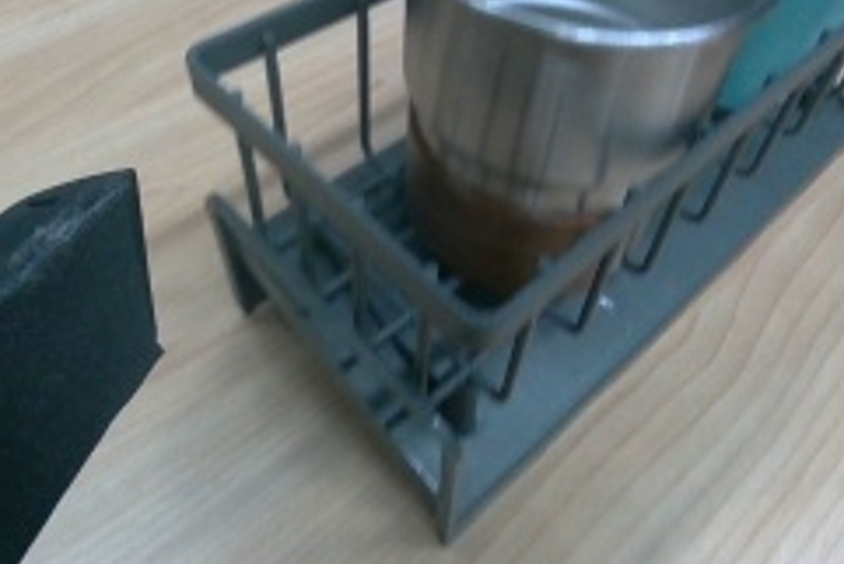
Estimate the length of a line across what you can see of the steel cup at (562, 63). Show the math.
Actual span ≈ 6.5 cm
Edges: (404, 71), (733, 55)
Span in pixels = √((733 - 404)² + (71 - 55)²) = 329 px
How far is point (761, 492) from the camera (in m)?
0.210
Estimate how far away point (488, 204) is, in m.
0.166
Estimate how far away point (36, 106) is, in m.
0.291
